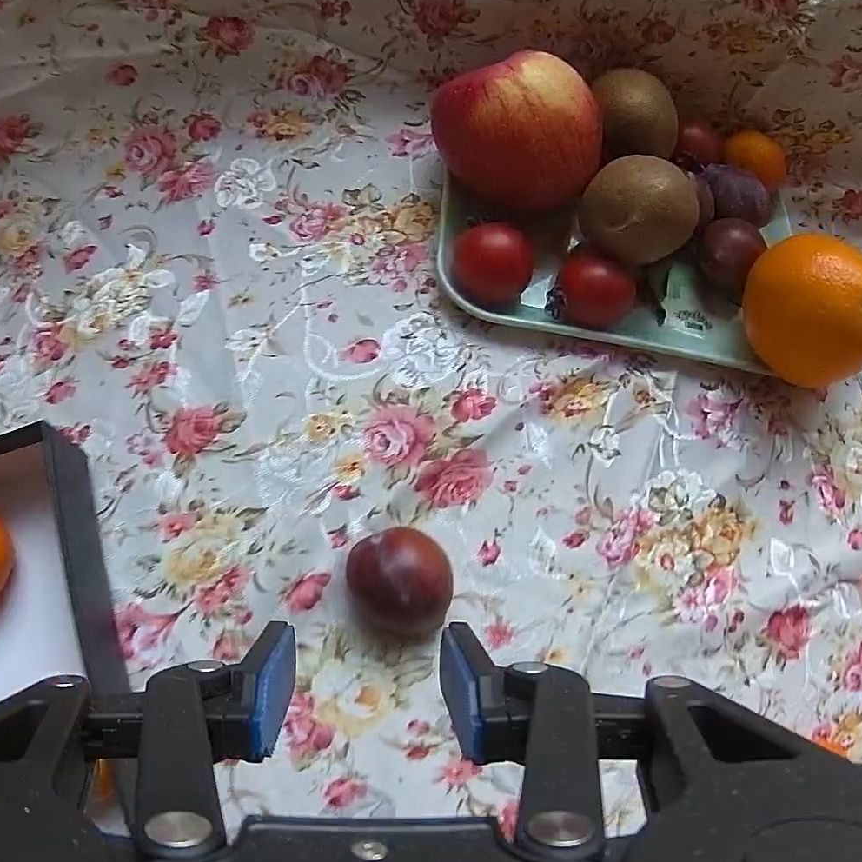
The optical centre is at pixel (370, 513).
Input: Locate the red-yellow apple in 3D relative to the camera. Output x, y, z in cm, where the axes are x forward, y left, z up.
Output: (22.2, -5.6, 14.0)
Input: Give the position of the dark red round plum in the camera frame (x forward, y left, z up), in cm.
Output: (21.0, -0.9, -3.1)
